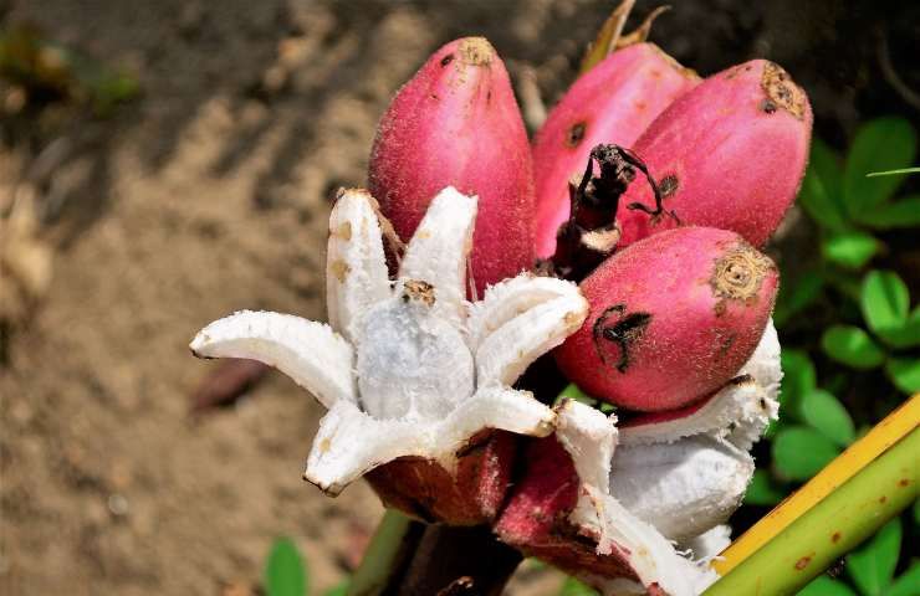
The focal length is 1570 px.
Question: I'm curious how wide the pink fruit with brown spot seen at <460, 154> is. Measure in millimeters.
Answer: 32

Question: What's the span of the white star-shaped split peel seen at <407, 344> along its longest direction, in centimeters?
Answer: 7.3

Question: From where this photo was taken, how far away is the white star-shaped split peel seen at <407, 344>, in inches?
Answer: 11.7

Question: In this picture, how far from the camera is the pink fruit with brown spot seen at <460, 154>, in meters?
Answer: 0.304

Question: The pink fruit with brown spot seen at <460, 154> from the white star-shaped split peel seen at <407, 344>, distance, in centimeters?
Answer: 3.9

